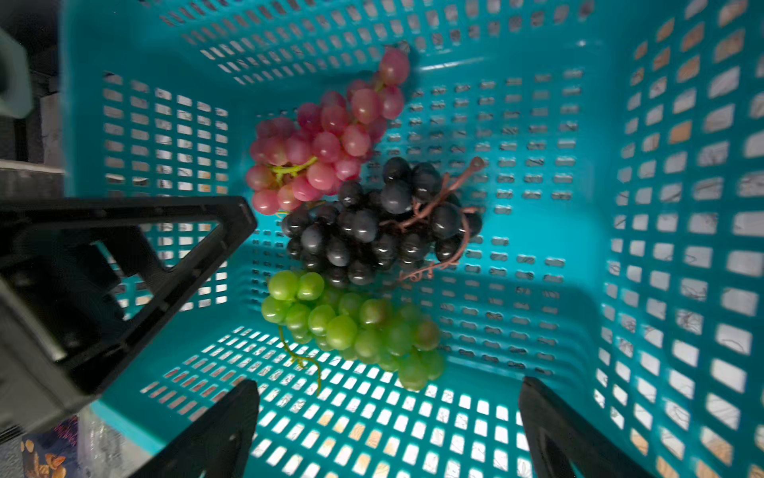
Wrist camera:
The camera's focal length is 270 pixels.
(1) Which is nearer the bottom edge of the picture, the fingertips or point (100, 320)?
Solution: The fingertips.
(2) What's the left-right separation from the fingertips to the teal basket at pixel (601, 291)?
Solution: Right by 11.9 centimeters.
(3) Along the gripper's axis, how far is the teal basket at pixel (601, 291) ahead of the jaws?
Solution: 6.0 centimeters.
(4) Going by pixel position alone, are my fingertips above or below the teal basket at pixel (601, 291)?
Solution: Below.
